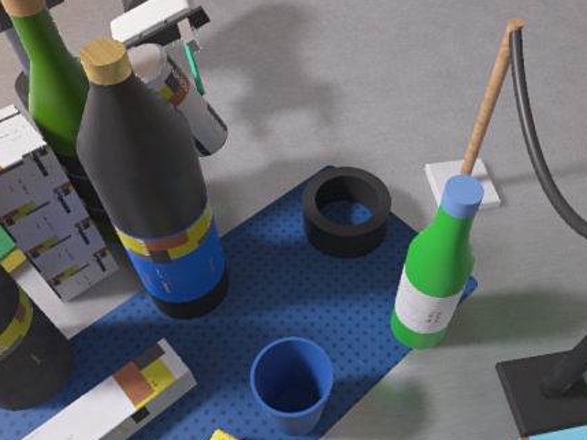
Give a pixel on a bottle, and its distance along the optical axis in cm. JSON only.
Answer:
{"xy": [438, 267], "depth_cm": 44.6}

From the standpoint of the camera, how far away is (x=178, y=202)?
454 millimetres

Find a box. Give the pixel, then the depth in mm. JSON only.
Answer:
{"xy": [30, 198], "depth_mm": 504}

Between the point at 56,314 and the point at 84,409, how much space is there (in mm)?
143

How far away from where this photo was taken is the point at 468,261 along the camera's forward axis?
0.450 meters

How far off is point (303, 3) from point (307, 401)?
71.6 centimetres

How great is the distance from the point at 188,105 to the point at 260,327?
0.247m

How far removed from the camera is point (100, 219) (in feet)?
2.055

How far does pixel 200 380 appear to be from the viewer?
1.822 feet

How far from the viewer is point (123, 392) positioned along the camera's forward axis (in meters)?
0.511

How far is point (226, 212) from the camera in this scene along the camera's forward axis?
0.688 metres

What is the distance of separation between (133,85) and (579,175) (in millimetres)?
595

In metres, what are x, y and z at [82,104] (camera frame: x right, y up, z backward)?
(-0.191, 0.105, -0.512)

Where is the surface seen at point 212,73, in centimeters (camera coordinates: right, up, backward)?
(-12.4, 22.8, -85.6)

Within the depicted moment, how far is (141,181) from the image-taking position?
417 mm

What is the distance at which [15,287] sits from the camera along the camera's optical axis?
0.475 meters
